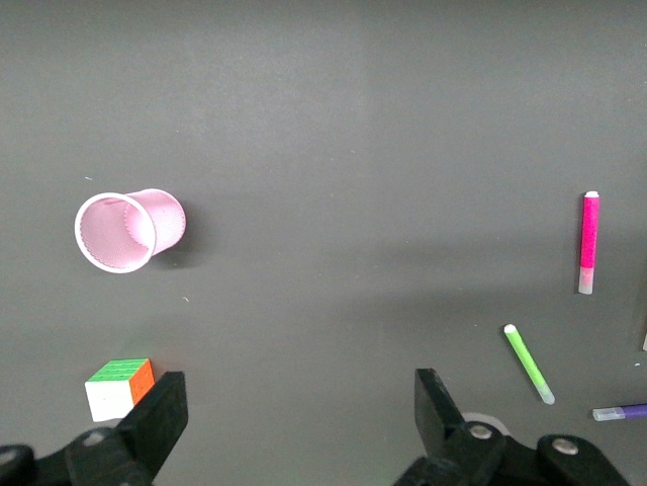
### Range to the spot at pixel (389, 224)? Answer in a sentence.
Looking through the camera, the spot at pixel (389, 224) is about 0.508 m away.

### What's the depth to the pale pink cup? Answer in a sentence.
The camera sees the pale pink cup at a depth of 0.506 m.

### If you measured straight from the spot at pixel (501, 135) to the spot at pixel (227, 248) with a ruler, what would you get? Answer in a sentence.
The distance separating the spot at pixel (501, 135) and the spot at pixel (227, 248) is roughly 0.377 m.

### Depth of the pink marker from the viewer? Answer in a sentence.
The scene depth at the pink marker is 0.493 m.

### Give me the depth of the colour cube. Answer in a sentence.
From the lens, the colour cube is about 0.511 m away.

